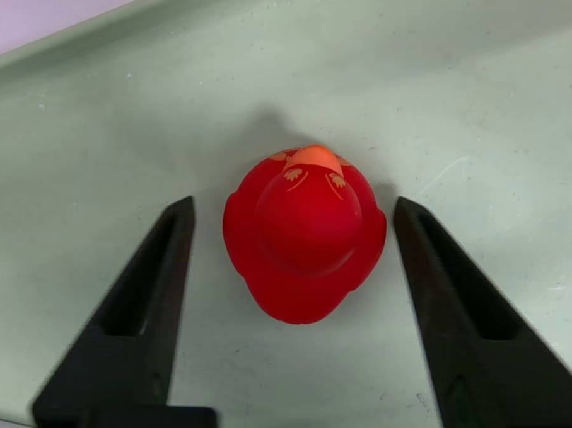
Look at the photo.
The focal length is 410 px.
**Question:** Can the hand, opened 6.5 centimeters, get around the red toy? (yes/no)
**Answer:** Yes

